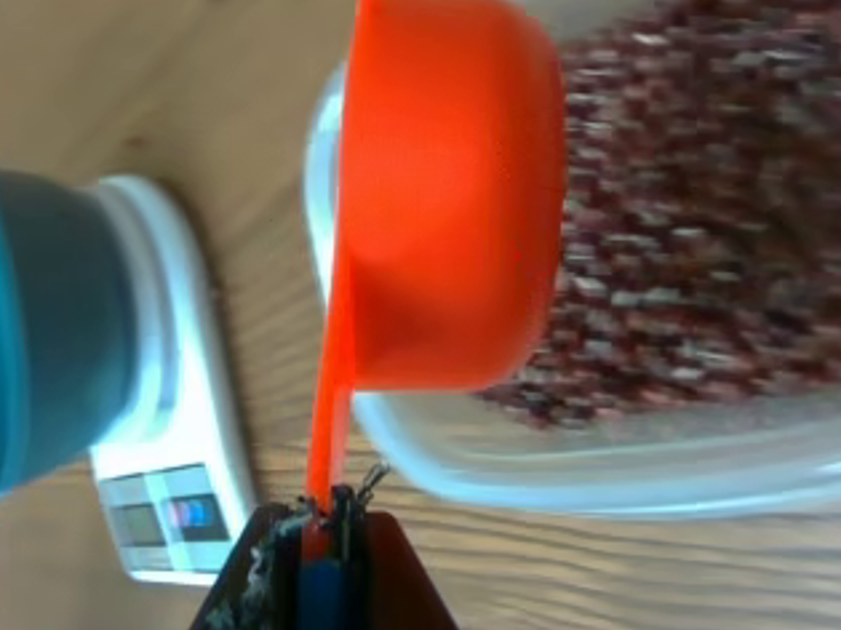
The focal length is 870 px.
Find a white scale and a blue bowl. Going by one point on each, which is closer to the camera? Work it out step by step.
White scale: at (169, 457), depth ≈ 44.0 cm
Blue bowl: at (30, 310), depth ≈ 36.6 cm
Depths: 36.6 < 44.0
Closer to the camera: blue bowl
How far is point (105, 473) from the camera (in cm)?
51.1
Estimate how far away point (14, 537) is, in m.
0.75
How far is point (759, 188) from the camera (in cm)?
18.0
